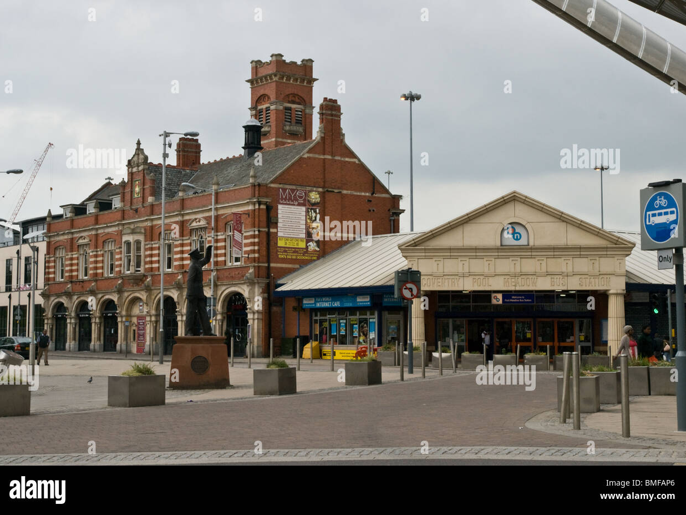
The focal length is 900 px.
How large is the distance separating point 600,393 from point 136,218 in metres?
50.4

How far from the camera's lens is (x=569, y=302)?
1703 inches

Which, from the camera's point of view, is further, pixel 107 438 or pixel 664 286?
pixel 664 286

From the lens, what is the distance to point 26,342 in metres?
52.7

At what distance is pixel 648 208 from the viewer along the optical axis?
13.5 metres

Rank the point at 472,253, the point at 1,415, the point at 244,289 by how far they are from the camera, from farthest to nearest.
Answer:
1. the point at 244,289
2. the point at 472,253
3. the point at 1,415

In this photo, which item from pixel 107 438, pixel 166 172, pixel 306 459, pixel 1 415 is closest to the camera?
pixel 306 459

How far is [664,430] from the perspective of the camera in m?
13.1

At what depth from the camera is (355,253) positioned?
178ft

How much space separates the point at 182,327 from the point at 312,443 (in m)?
46.6

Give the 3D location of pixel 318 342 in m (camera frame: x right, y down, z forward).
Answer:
(-1.36, 4.73, 50.19)

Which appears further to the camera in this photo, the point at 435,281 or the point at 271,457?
the point at 435,281

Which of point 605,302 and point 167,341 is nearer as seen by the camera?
point 605,302

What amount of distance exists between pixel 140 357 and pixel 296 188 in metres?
14.5

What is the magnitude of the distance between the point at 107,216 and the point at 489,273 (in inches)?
1396

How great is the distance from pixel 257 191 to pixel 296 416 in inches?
1497

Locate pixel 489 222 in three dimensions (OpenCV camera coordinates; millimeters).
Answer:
(6826, -1617, 42131)

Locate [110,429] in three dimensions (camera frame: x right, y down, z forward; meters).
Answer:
(-3.67, 2.71, 14.24)

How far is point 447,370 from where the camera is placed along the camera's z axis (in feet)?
107

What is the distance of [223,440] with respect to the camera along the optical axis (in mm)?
12748

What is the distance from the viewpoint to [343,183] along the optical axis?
188 feet

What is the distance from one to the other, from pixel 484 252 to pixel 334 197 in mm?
16862

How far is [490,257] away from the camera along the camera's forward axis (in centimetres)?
4185
